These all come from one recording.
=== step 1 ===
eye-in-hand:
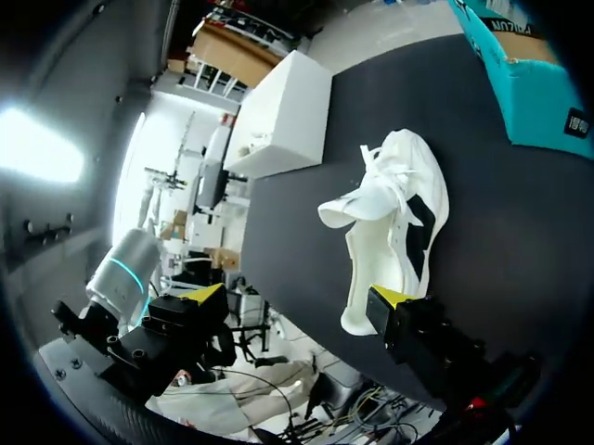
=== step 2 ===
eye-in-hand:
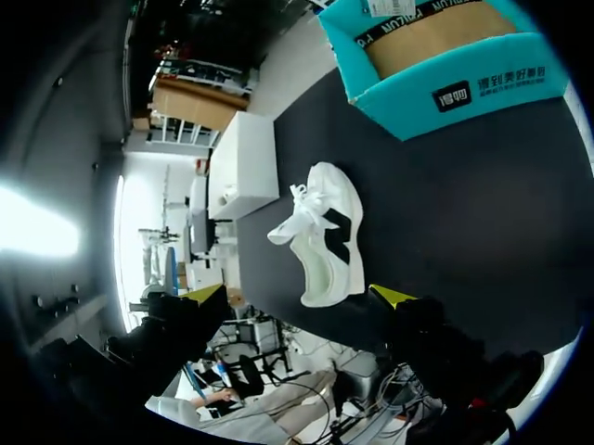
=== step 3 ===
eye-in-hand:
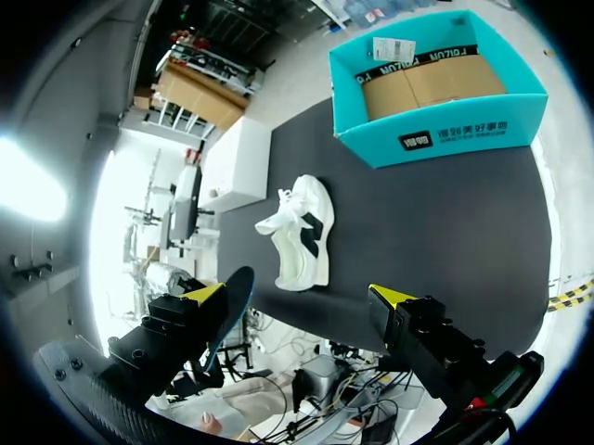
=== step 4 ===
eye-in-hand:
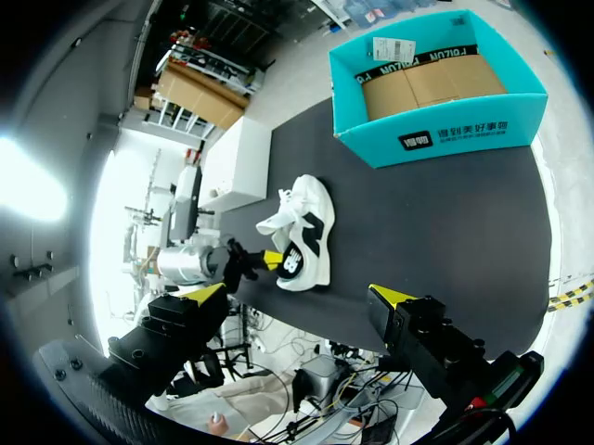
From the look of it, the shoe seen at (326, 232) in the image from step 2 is 0.342 metres from the camera.
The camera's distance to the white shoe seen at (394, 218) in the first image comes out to 0.187 metres.
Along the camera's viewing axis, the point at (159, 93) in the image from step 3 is 2.388 metres out.
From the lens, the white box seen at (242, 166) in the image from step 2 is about 0.548 metres away.
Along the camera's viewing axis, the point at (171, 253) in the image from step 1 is 3.776 metres out.
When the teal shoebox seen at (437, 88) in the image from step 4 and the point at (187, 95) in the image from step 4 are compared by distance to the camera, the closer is the teal shoebox seen at (437, 88) in the image from step 4.
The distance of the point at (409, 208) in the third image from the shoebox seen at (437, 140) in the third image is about 0.146 metres.
